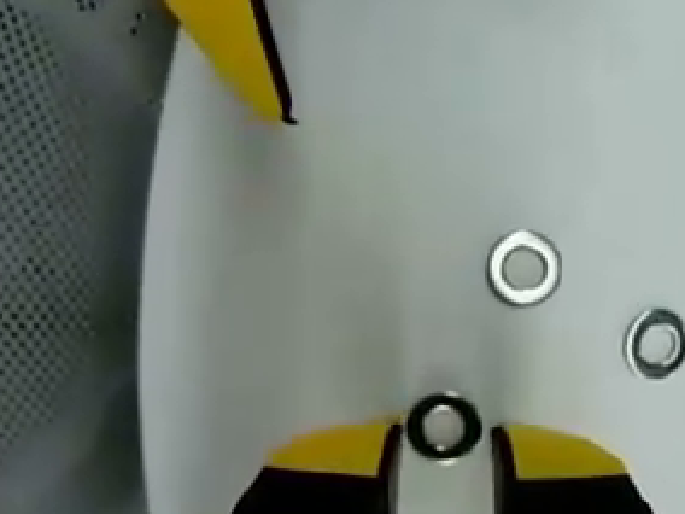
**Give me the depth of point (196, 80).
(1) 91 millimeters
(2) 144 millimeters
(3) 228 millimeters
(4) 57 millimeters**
(2) 144 millimeters

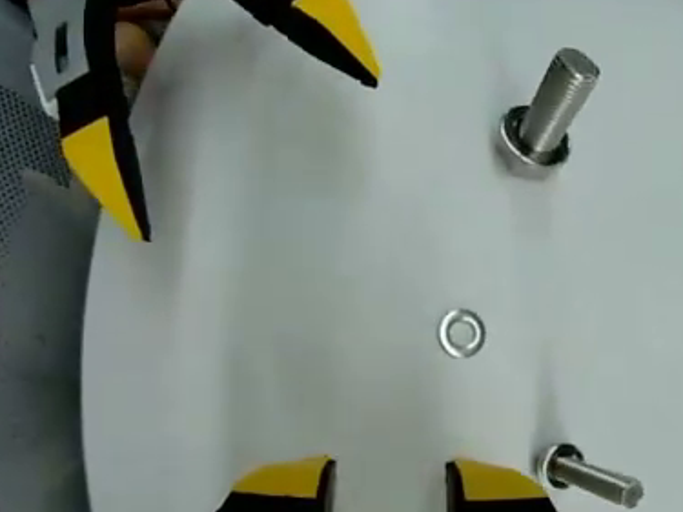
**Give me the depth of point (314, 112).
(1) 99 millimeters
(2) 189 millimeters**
(2) 189 millimeters

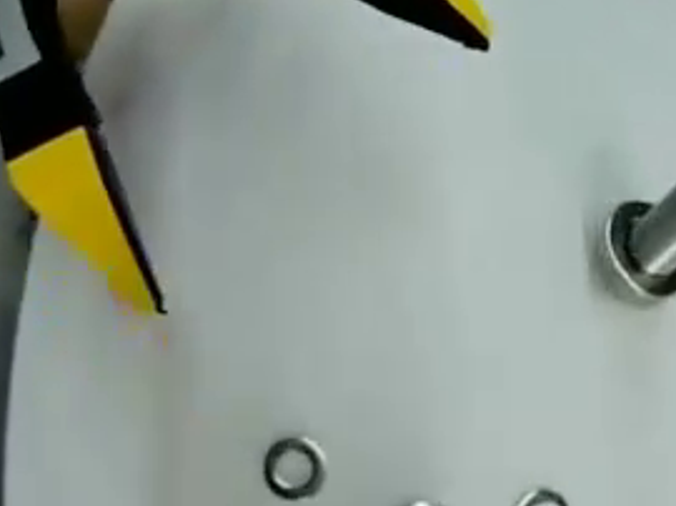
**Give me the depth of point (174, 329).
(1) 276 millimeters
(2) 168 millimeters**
(2) 168 millimeters

